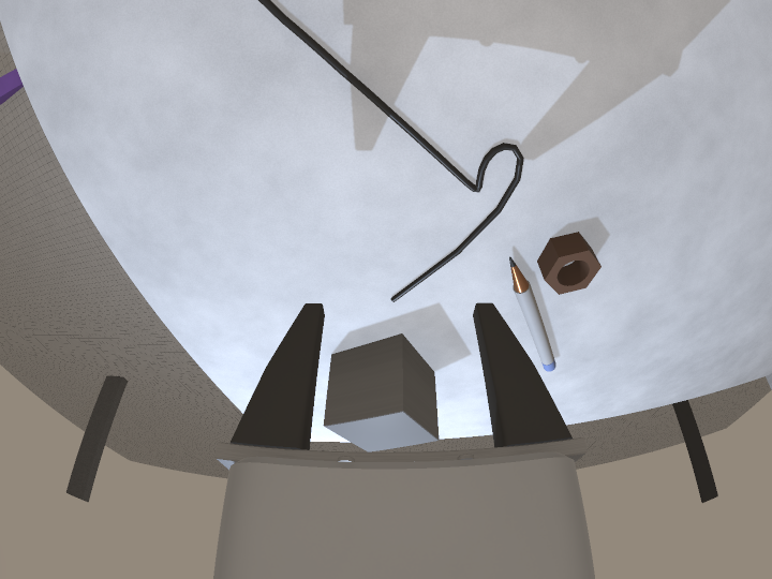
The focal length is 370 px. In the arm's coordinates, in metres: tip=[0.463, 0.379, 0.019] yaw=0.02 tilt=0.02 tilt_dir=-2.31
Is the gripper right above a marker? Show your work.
Marker: pixel (532, 316)
Spot straight below the gripper: (398, 221)
Gap right in the picture ≈ 0.092 m
Gap up in the picture ≈ -0.066 m
Picture right, in the arm's axes = (cos(yaw), sin(yaw)) = (cos(0.02), sin(0.02)) = (1.000, 0.020)
Picture up, in the arm's axes = (-sin(yaw), cos(yaw)) = (-0.020, 1.000)
Move = gap right * picture right + gap up * picture up = 0.092 * (1.000, 0.020) + (-0.066) * (-0.020, 1.000) = (0.093, -0.064) m
Target = tip + move = (0.463, 0.379) + (0.093, -0.064) = (0.556, 0.315) m
Length of the move = sqrt(0.093^2 + (-0.064)^2) = 0.113 m
Lined up (within 0.02 m)? 0.113 >= 0.02, so no
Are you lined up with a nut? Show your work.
Nut: pixel (573, 271)
Spot straight below the gripper: (398, 221)
Gap right in the picture ≈ 0.110 m
Gap up in the picture ≈ -0.028 m
Picture right, in the arm's axes = (cos(yaw), sin(yaw)) = (cos(0.02), sin(0.02)) = (1.000, 0.020)
Picture up, in the arm's axes = (-sin(yaw), cos(yaw)) = (-0.020, 1.000)
Move = gap right * picture right + gap up * picture up = 0.110 * (1.000, 0.020) + (-0.028) * (-0.020, 1.000) = (0.111, -0.026) m
Target = tip + move = (0.463, 0.379) + (0.111, -0.026) = (0.574, 0.353) m
Length of the move = sqrt(0.111^2 + (-0.026)^2) = 0.114 m
Lined up (within 0.02 m)? 0.114 >= 0.02, so no
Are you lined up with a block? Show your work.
Block: pixel (382, 396)
Spot straight below the gripper: (398, 221)
Gap right in the picture ≈ -0.008 m
Gap up in the picture ≈ -0.106 m
Picture right, in the arm's axes = (cos(yaw), sin(yaw)) = (cos(0.02), sin(0.02)) = (1.000, 0.020)
Picture up, in the arm's axes = (-sin(yaw), cos(yaw)) = (-0.020, 1.000)
Move = gap right * picture right + gap up * picture up = -0.008 * (1.000, 0.020) + (-0.106) * (-0.020, 1.000) = (-0.006, -0.106) m
Target = tip + move = (0.463, 0.379) + (-0.006, -0.106) = (0.457, 0.273) m
Length of the move = sqrt((-0.006)^2 + (-0.106)^2) = 0.106 m
Lined up (within 0.02 m)? 0.106 >= 0.02, so no
